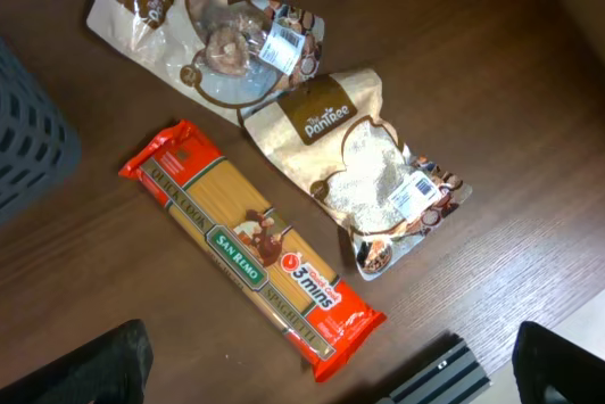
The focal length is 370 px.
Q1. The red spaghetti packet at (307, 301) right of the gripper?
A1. no

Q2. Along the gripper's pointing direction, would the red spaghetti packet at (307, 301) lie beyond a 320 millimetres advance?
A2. no

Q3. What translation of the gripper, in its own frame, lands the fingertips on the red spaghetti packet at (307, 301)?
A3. 29 millimetres to the left, then 180 millimetres down, then 237 millimetres forward

